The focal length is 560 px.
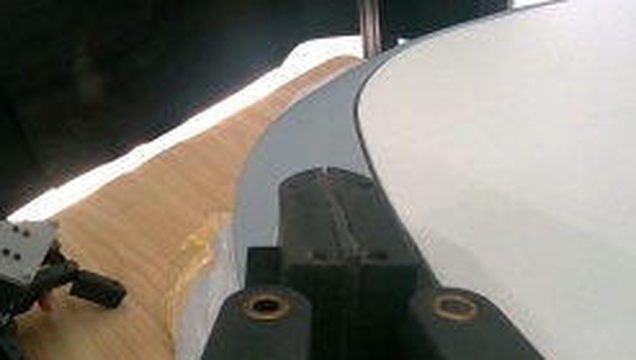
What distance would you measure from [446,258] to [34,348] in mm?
425

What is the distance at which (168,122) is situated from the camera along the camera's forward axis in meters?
1.435

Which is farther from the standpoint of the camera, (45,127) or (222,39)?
(222,39)

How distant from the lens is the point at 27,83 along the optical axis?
115.6cm

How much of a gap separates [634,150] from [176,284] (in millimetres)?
369

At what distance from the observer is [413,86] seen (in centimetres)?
16.7

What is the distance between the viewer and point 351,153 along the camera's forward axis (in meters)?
0.139

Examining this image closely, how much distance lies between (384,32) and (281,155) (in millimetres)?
1582

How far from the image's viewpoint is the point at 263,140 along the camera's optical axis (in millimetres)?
165

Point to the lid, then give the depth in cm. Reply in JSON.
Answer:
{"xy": [299, 153], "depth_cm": 15.3}

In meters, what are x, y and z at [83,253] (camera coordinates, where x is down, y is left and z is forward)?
(0.068, 0.217, 0.501)

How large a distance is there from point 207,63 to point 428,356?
1453mm

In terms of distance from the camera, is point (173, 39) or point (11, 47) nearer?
point (11, 47)

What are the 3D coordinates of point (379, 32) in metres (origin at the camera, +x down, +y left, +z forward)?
(-0.431, -0.176, 1.649)

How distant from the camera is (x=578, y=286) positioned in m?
0.107

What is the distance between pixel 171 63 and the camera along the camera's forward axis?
137.0 centimetres

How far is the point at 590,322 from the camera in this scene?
0.330 feet

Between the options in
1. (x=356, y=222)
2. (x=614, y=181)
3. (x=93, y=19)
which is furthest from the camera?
(x=93, y=19)
